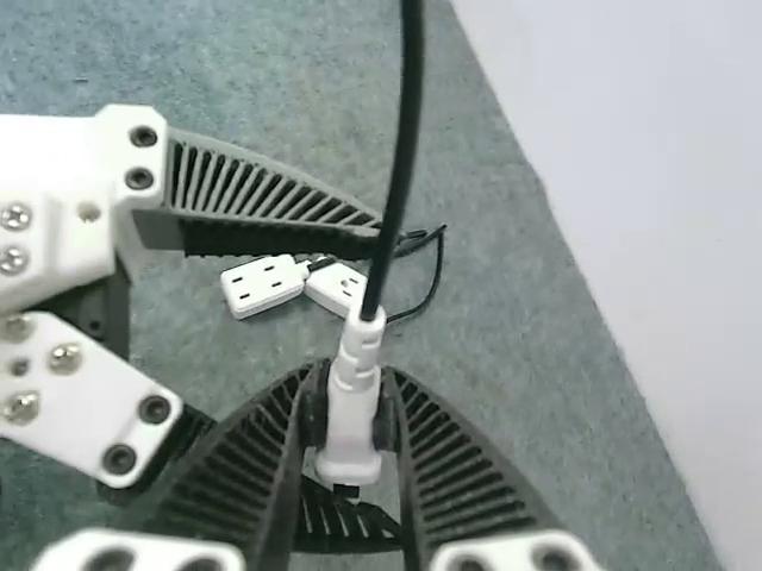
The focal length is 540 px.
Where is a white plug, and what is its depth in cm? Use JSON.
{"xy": [255, 286], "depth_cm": 34.5}
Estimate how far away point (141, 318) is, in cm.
32.1
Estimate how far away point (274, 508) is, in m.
0.084
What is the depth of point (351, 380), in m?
0.119
